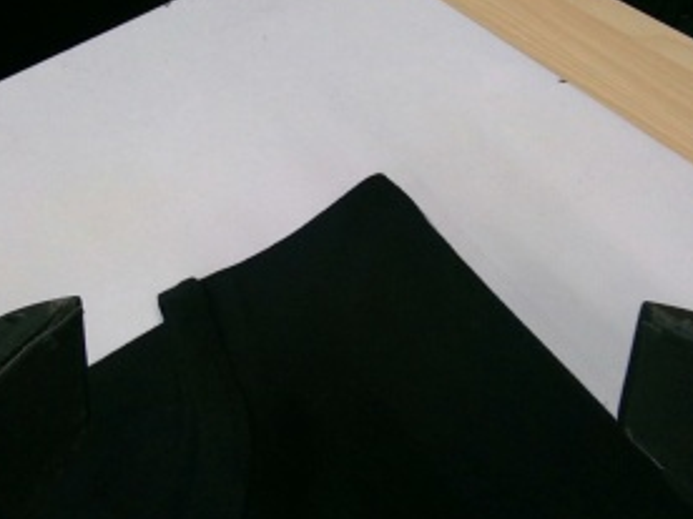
**Question:** Camera-to-pixel (182, 399) range?
**Answer:** About 19.0 centimeters.

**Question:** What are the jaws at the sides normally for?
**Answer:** They are used to grip and hold objects.

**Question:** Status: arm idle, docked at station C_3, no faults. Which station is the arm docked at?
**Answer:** The arm is docked at station C_3.

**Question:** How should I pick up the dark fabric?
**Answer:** Pinch a corner and lift gently

**Question:** From the viewpoint of this shot, is pixel (151, 38) under 70 centimeters away?
**Answer:** Yes.

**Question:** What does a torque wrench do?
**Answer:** It tightens a bolt or nut to a set torque.

**Question:** Order pixel (571, 284) and the wooden strip at (646, 73) by distance to the camera: which is closest?
**Answer:** Pixel (571, 284).

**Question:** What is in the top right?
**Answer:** A pale strip of wood

**Question:** What's the z-distance of pixel (166, 480) from the camera?
**Answer:** About 17.5 centimeters.

